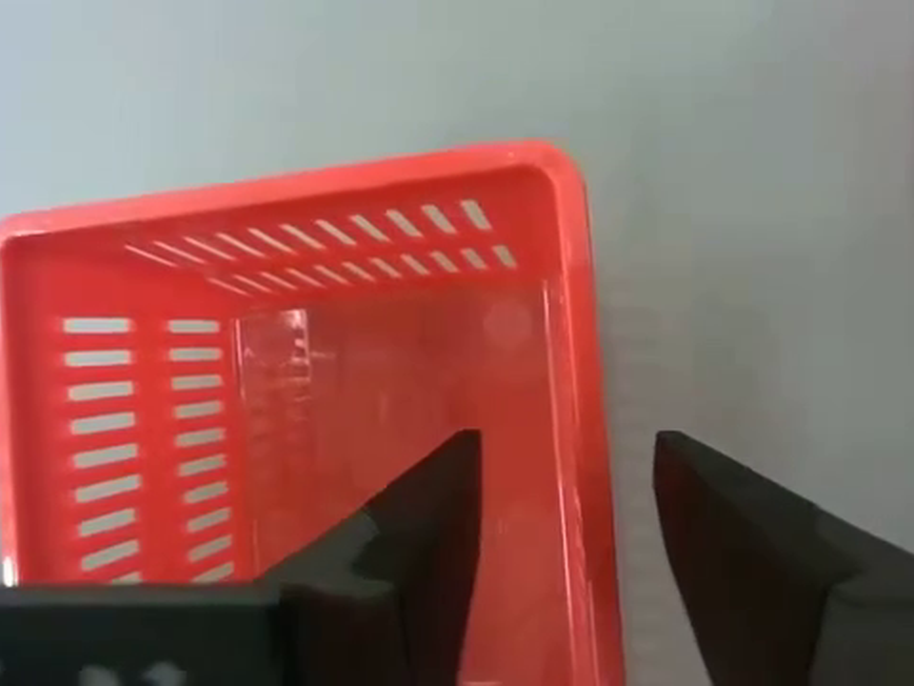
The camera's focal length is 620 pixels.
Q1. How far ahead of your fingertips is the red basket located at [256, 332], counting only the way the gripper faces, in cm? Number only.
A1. 6.2

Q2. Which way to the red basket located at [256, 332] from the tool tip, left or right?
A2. left

